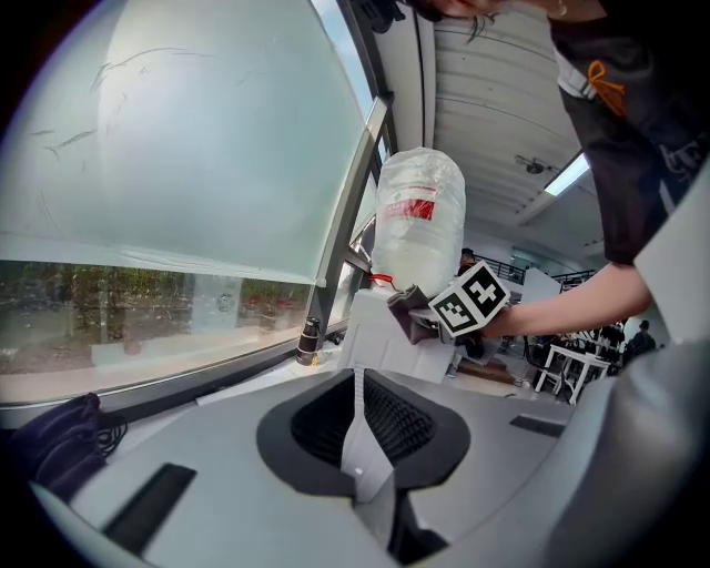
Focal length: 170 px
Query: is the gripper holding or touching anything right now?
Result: No, the gripper doesn't appear to be holding anything.
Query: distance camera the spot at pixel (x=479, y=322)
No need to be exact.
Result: ~178 millimetres.
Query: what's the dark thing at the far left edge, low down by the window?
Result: It's a bunched-up dark purple or navy piece of fabric.
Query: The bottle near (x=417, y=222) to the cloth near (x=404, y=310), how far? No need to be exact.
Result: ~238 millimetres.
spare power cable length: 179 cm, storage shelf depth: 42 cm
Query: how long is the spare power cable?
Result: 179 cm
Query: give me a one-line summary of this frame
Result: A wrist-camera view of a gripper near a large window, with a person's arm reaching in by a cube with black and white markers, next to a big clear water bottle on a white stand.
